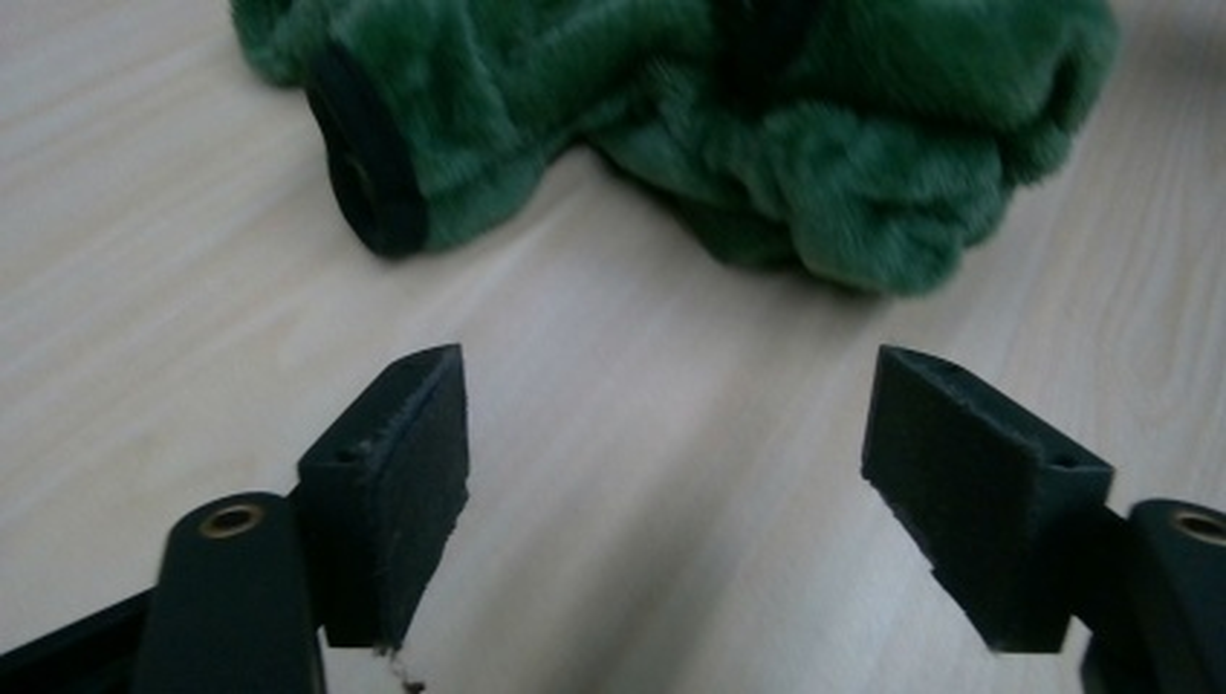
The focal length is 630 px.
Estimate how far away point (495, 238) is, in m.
0.17
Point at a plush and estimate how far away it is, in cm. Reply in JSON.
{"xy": [808, 160], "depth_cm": 13.6}
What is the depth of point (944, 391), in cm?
8.1
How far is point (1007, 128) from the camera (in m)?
0.13
